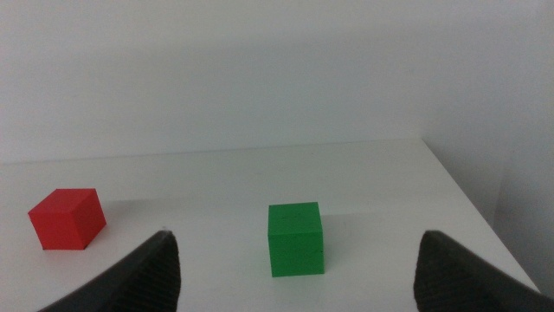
What's the grasp width for the green cube at (295,230)?
About 0.049 metres.
distance from camera to the red cube at (67,220)?
About 0.418 metres.
depth from camera for the green cube at (295,230)
About 0.357 metres.
